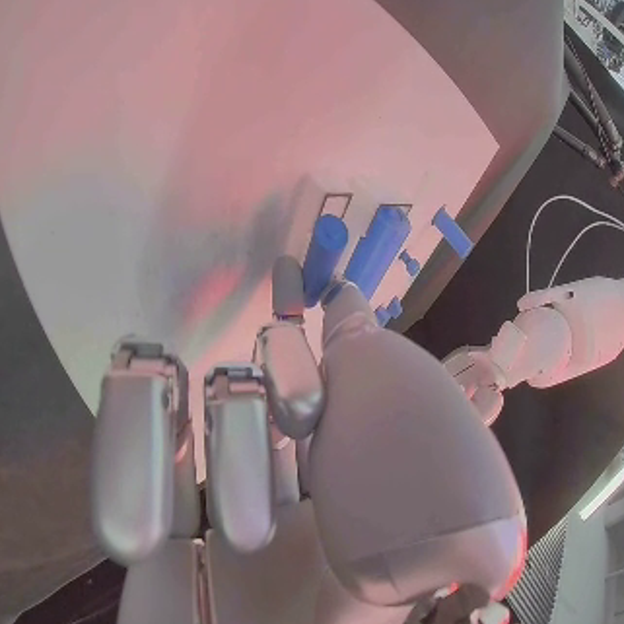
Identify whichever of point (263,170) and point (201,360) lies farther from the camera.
Looking at point (263,170) and point (201,360), the one further back is point (201,360).
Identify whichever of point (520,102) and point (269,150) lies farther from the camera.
Looking at point (520,102) and point (269,150), the one further back is point (520,102).
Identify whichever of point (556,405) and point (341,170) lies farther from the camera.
Looking at point (556,405) and point (341,170), the one further back is point (556,405).
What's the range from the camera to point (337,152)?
The distance between the lens and point (337,152) is 113 mm.
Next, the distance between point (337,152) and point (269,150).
The estimated distance from point (269,150) to point (337,152) is 36 mm.
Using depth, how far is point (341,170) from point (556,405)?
The distance from point (341,170) to point (556,405) is 1056 mm.
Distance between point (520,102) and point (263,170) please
Point (520,102) and point (263,170) sit about 300 mm from each other.
